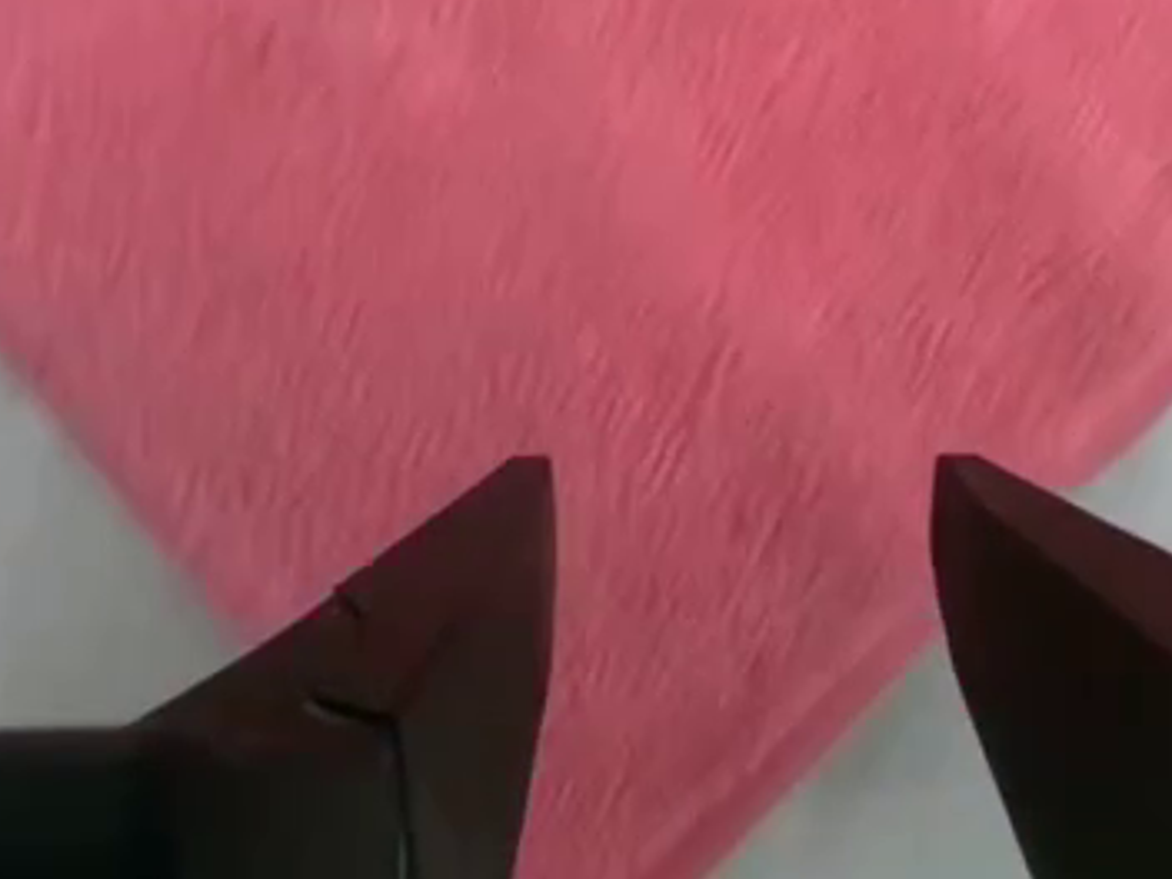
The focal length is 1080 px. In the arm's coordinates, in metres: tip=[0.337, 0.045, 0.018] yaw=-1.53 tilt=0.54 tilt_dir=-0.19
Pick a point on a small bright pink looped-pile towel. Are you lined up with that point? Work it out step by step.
Small bright pink looped-pile towel: at (710, 101)
Where the gripper would land: (701, 498)
Error right in the image ≈ 0.001 m
Error up in the image ≈ 0.053 m
Image right, in the arm's axes = (cos(yaw), sin(yaw)) = (cos(-1.53), sin(-1.53)) = (0.041, -0.999)
Image up, in the arm's axes = (-sin(yaw), cos(yaw)) = (0.999, 0.041)
Move = error right × image right + error up × image up = 0.001 × (0.041, -0.999) + 0.053 × (0.999, 0.041) = (0.053, 0.001) m
Goal = tip + move = (0.337, 0.045) + (0.053, 0.001) = (0.390, 0.046) m
Length of the move = √(0.053² + 0.001²) = 0.053 m
Lined up (within 0.02 m)? 0.053 ≥ 0.02, so no
